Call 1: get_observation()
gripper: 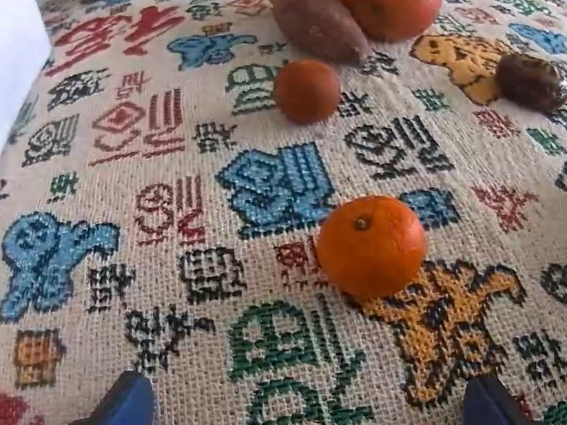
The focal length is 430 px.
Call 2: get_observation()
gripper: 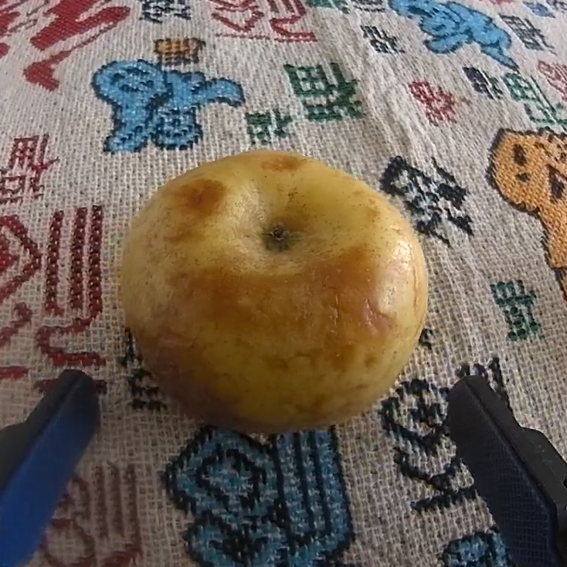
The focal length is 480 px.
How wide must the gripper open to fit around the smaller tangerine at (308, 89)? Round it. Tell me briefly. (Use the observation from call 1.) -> 3cm, roughly.
